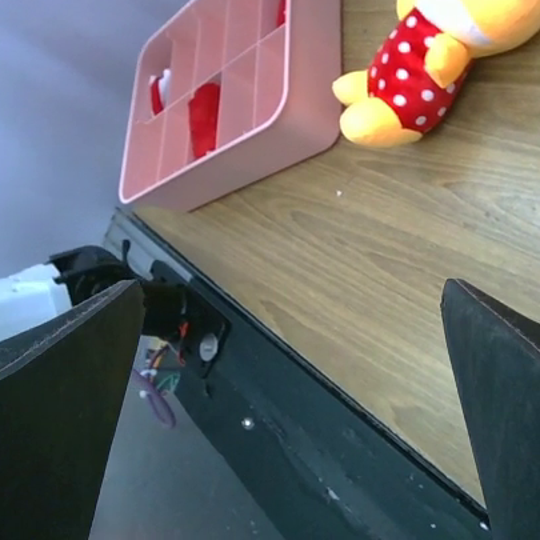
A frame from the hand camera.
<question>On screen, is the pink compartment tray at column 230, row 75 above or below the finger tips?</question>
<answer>In the photo, the pink compartment tray at column 230, row 75 is above the finger tips.</answer>
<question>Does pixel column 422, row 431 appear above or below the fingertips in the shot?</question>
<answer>Pixel column 422, row 431 appears below the fingertips in the shot.</answer>
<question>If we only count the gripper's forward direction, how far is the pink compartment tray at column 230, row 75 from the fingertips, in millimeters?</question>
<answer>Roughly 396mm.</answer>
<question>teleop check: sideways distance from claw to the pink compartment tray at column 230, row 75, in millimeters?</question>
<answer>Probably 77mm left.</answer>
